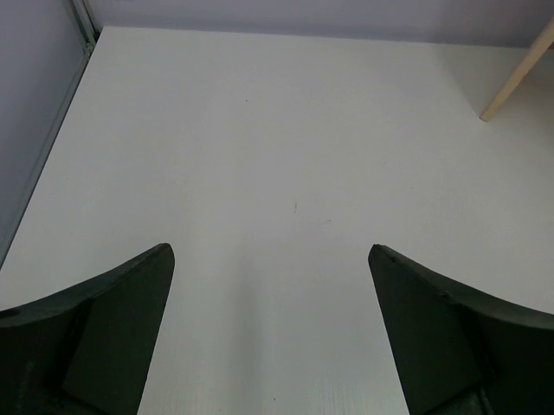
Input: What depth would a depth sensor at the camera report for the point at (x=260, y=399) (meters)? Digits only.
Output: 0.321
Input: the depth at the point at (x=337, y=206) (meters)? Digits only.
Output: 0.442
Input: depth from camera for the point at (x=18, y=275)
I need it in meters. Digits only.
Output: 0.366
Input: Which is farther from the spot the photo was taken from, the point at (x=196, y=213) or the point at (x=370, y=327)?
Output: point at (x=196, y=213)
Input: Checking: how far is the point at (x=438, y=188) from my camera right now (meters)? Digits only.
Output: 0.470
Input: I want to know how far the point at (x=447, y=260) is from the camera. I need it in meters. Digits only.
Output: 0.412
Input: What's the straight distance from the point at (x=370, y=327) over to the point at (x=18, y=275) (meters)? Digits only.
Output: 0.388
